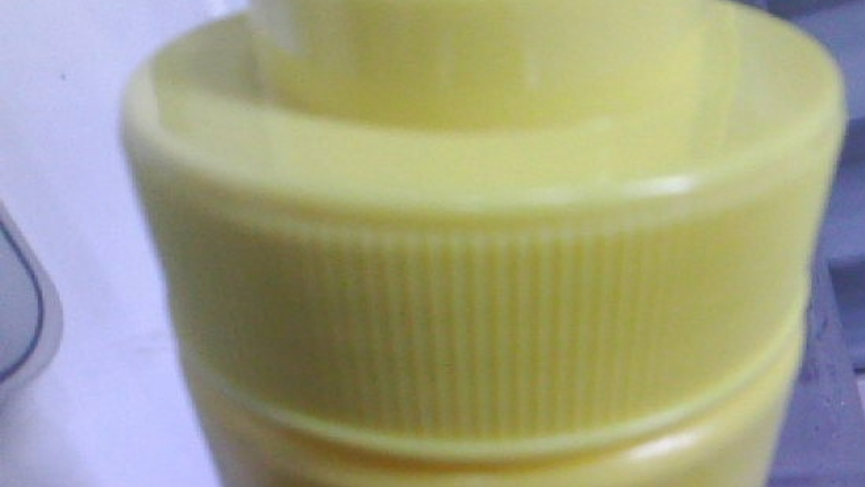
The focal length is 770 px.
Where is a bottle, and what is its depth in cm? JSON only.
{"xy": [484, 241], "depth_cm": 4.9}
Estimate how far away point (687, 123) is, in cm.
6.1
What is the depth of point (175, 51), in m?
0.073
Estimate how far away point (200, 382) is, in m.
0.067
